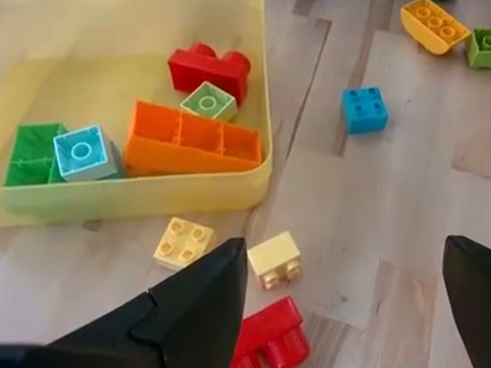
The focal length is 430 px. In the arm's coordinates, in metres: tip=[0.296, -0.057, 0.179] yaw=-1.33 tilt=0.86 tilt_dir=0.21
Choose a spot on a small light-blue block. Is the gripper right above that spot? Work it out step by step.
Small light-blue block: at (363, 109)
Where the gripper would land: (315, 353)
Gap right in the image ≈ 0.039 m
Gap up in the image ≈ 0.186 m
Image right, in the arm's axes = (cos(yaw), sin(yaw)) = (cos(-1.33), sin(-1.33)) = (0.238, -0.971)
Image up, in the arm's axes = (-sin(yaw), cos(yaw)) = (0.971, 0.238)
Move = gap right × image right + gap up × image up = 0.039 × (0.238, -0.971) + 0.186 × (0.971, 0.238) = (0.190, 0.006) m
Goal = tip + move = (0.296, -0.057) + (0.190, 0.006) = (0.486, -0.051) m
Length of the move = √(0.190² + 0.006²) = 0.190 m
Lined up (within 0.02 m)? 0.190 ≥ 0.02, so no
